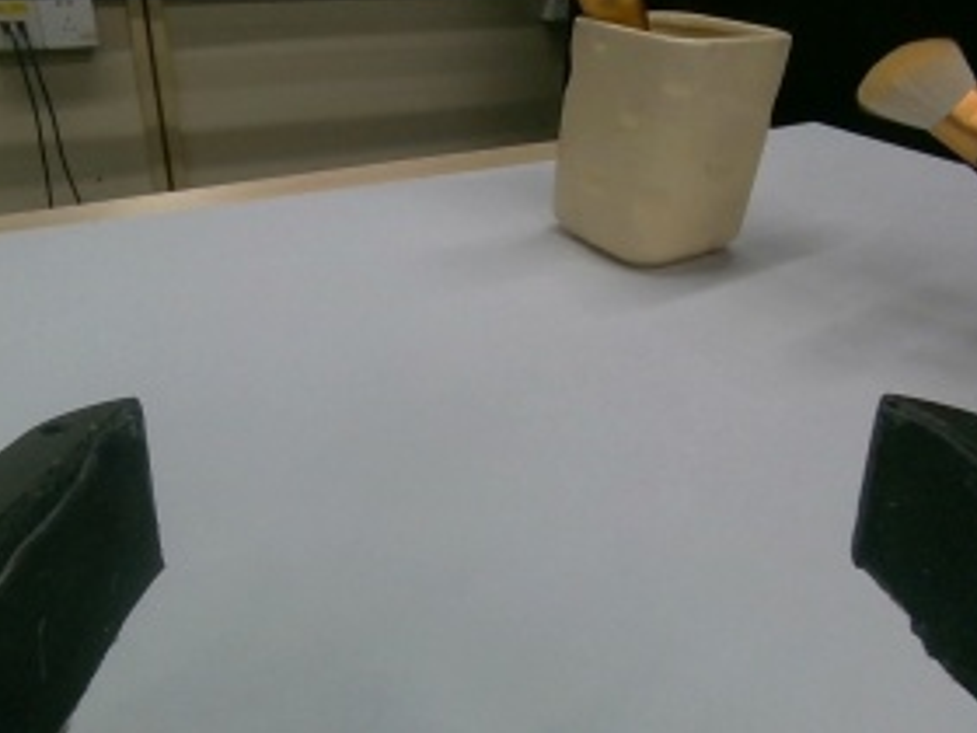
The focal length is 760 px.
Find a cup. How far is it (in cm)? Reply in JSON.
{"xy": [671, 85], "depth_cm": 32.9}
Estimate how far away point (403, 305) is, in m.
0.339
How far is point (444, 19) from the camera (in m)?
1.640
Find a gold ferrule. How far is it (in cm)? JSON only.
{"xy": [975, 123], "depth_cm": 28.7}
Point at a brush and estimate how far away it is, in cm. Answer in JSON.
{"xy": [919, 89], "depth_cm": 29.3}
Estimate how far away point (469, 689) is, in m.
0.177
